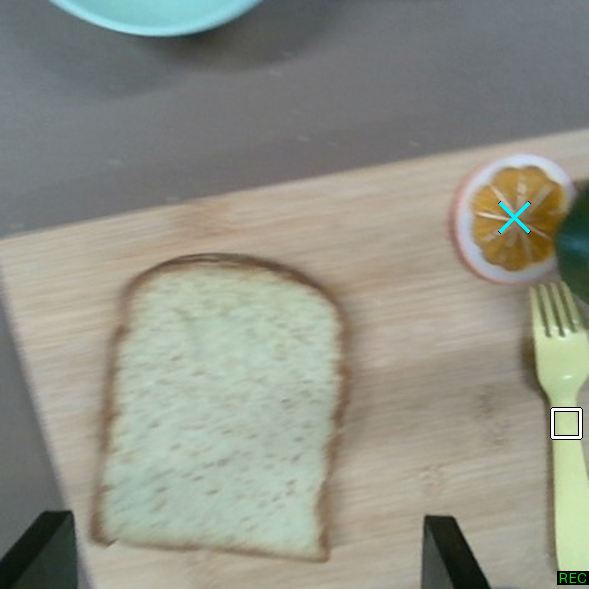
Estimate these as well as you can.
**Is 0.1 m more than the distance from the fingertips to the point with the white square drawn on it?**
No

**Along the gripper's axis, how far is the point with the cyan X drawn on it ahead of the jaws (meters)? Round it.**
Roughly 0.13 m

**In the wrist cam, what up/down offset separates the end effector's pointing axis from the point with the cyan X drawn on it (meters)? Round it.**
0.08 m up

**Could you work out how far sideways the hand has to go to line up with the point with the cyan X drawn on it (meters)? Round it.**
0.11 m to the right

